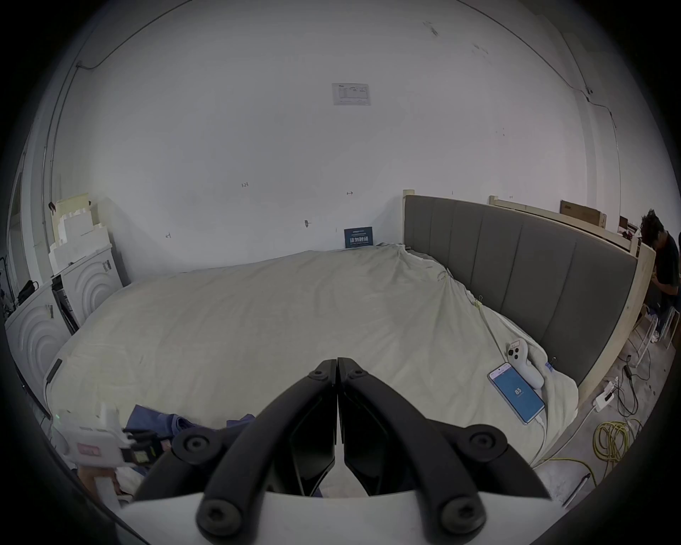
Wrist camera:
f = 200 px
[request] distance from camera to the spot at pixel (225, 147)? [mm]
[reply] It's roughly 905 millimetres from the lens.
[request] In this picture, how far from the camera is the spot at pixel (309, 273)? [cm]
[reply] 88.4 centimetres from the camera.
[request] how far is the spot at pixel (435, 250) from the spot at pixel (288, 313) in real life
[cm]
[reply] About 65.3 centimetres, straight-line.
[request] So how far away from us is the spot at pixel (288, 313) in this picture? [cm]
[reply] Depth: 60.6 centimetres.
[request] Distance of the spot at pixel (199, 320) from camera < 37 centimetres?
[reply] no
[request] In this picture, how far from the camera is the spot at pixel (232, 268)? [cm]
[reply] I'd estimate 105.7 centimetres.
